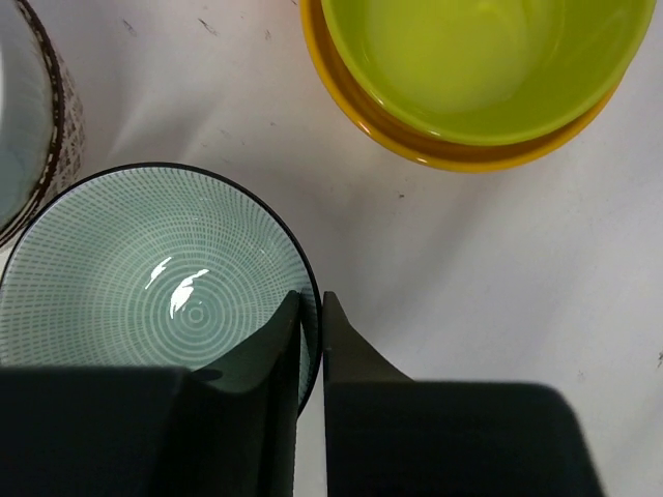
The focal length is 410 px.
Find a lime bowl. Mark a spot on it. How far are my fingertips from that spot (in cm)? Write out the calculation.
Where the fingertips would meet: pixel (313, 299), depth: about 14.9 cm
Lime bowl: pixel (484, 72), depth: about 17.3 cm
Forward = object depth - fingertip depth = 17.3 - 14.9 = 2.4 cm
Right of the fingertips: about 7.2 cm
Down from the fingertips: about -9.4 cm
Distance = sqrt(forward^2 + right^2 + down^2) = sqrt(2.4^2 + 7.2^2 + (-9.4)^2) = 12.1 cm
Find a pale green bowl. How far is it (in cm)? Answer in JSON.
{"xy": [155, 264], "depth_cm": 16.5}
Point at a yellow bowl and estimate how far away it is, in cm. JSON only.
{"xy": [392, 134], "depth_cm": 14.1}
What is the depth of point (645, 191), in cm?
19.8
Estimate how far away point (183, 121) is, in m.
0.19
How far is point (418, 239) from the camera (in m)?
0.19
